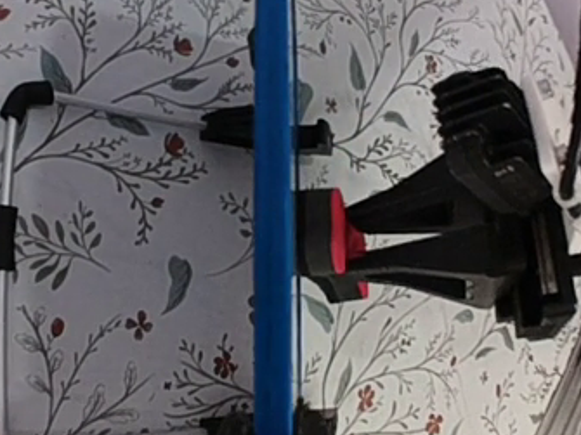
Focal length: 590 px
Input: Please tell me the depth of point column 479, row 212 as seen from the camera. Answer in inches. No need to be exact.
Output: 10 inches, roughly.
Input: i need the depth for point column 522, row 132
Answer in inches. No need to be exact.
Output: It's roughly 7 inches from the lens.
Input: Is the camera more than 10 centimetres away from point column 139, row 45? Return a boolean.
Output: true
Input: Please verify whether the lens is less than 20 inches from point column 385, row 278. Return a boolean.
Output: true
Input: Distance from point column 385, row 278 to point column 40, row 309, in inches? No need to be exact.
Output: About 6 inches, straight-line.
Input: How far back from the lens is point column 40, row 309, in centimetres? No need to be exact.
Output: Roughly 23 centimetres.
